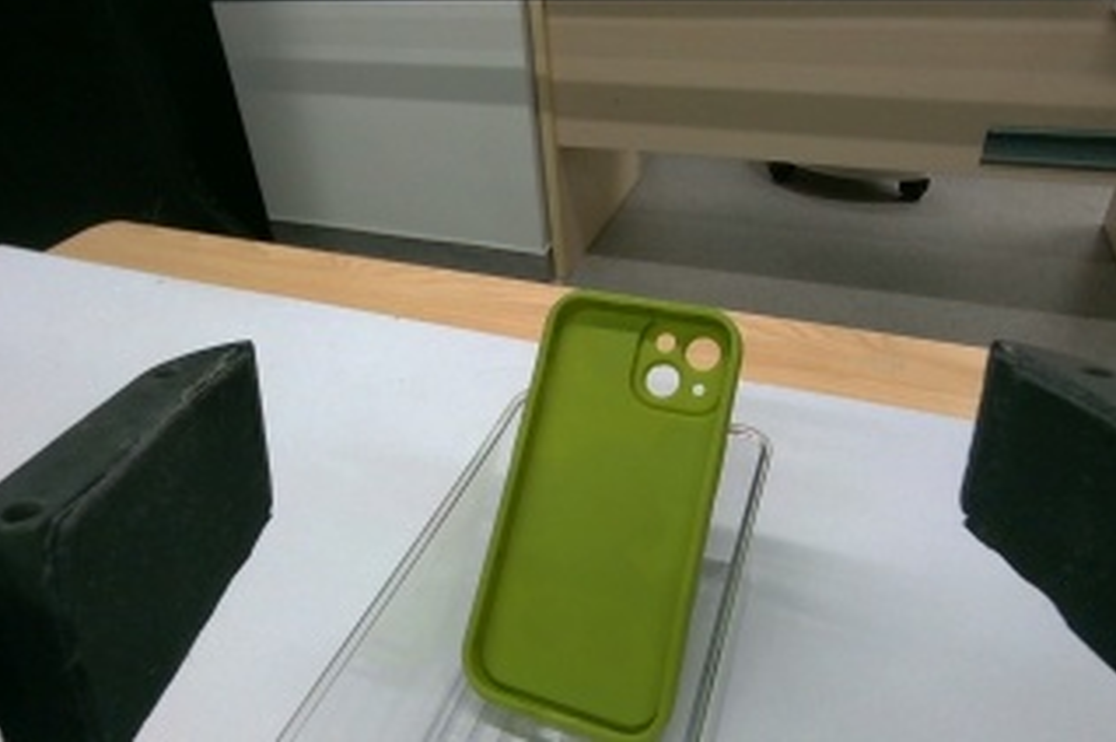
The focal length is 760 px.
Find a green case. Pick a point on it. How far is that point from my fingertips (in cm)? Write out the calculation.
Where the fingertips would meet: pixel (607, 364), depth ~ 11.2 cm
Green case: pixel (578, 628), depth ~ 26.5 cm
Forward = object depth - fingertip depth = 26.5 - 11.2 = 15.3 cm
Right of the fingertips ~ 0.2 cm
Down from the fingertips ~ 10.1 cm
Distance = sqrt(forward**2 + right**2 + down**2) = sqrt(15.3**2 + 0.2**2 + 10.1**2) = 18.3 cm
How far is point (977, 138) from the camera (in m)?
1.242
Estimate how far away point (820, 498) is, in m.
0.338
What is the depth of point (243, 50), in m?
1.701
